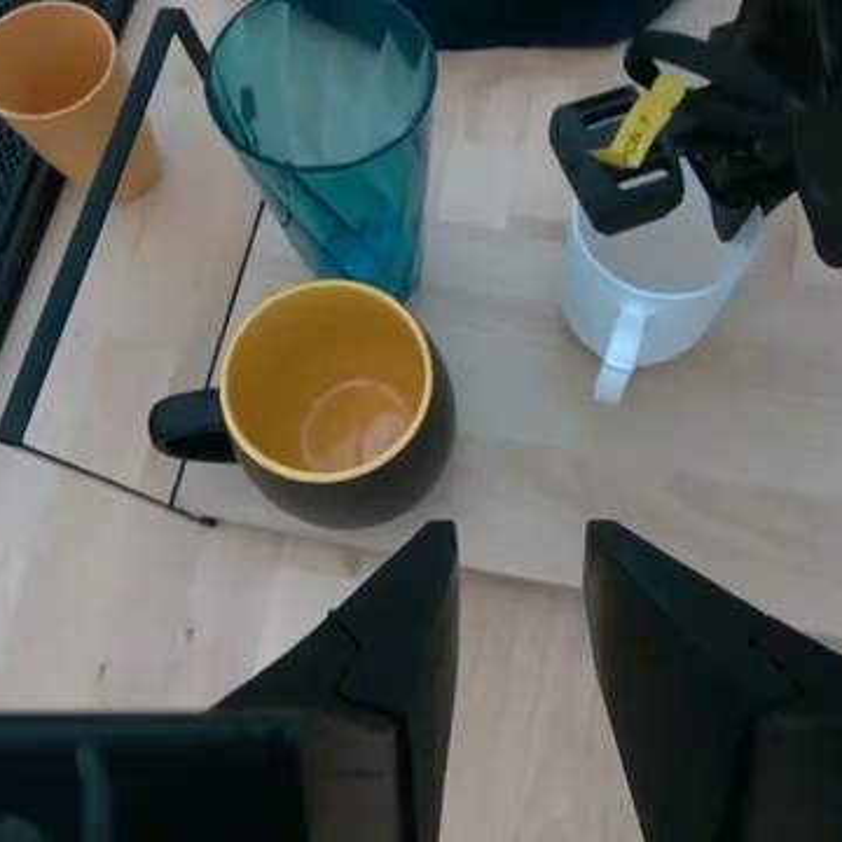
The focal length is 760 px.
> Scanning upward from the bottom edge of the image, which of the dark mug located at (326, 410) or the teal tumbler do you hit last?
The teal tumbler
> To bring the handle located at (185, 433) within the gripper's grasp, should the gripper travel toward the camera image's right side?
No
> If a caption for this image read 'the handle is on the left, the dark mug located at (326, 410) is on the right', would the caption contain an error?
No
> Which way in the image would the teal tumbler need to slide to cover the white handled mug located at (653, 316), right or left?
Right
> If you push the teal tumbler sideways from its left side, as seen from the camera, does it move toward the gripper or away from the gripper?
Toward the gripper
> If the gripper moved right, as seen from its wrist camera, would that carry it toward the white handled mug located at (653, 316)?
Yes
